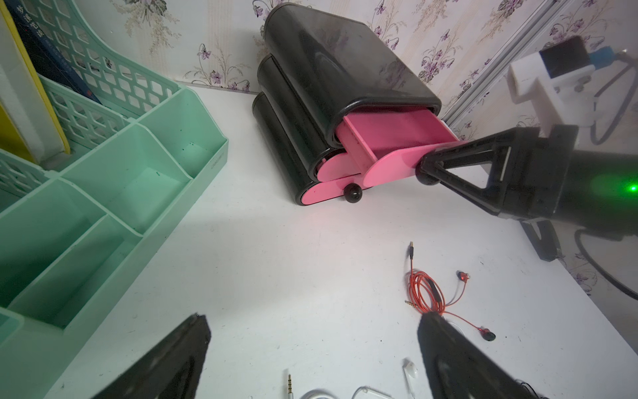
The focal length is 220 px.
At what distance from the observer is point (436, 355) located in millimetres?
83

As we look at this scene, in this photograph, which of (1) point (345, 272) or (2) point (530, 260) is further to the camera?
(2) point (530, 260)

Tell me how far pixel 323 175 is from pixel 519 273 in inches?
18.73

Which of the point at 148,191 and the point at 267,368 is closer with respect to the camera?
the point at 267,368

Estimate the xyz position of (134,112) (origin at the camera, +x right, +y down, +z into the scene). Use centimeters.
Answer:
(-26.5, -11.6, 32.9)

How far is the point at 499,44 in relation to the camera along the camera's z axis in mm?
638

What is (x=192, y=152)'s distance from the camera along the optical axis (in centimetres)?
33.5

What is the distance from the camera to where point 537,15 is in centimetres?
58.5

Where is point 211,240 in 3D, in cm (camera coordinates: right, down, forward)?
(-12.8, 5.1, 27.9)

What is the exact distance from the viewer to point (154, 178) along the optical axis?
268 mm

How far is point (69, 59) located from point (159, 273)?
294 mm

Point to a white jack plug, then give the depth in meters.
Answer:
[289, 381], 0.228 meters

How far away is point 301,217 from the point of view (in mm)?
344

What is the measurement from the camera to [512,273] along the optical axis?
1.482 ft

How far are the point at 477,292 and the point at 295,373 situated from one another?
13.37 inches

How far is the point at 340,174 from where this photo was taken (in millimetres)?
323

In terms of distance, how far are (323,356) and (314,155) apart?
0.719 feet

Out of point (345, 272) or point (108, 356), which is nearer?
point (108, 356)
